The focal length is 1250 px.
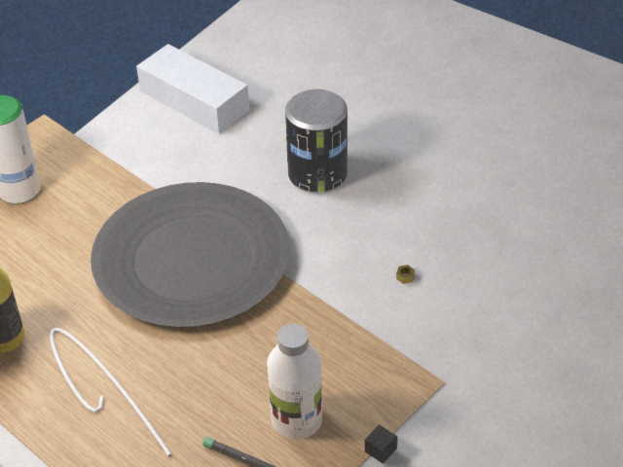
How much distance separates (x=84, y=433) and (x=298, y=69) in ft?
2.089

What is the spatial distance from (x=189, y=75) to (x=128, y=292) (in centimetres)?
35.5

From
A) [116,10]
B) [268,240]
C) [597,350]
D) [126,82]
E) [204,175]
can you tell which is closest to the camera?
[597,350]

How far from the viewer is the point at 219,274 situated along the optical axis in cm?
143.7

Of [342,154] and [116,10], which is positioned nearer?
[342,154]

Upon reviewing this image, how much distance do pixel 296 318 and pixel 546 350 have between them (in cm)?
27.6

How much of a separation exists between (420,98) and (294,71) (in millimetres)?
178

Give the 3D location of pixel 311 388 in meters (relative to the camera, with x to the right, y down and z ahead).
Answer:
(0.000, 0.153, 1.229)

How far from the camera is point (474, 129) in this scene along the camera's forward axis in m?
1.613

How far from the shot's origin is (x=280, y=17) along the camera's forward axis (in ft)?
5.873

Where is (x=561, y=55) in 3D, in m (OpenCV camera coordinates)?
(0.343, -0.244, 1.716)

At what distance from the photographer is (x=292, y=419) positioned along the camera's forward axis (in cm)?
125.7

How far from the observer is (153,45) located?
280.6 cm

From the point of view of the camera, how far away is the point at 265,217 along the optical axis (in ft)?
4.876

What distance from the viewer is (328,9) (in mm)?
1803

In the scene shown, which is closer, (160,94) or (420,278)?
(420,278)

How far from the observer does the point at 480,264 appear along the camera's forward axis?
4.751ft

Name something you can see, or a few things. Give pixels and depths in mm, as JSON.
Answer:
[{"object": "bottle", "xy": [295, 384], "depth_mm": 1215}, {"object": "block", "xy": [194, 89], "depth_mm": 1612}]
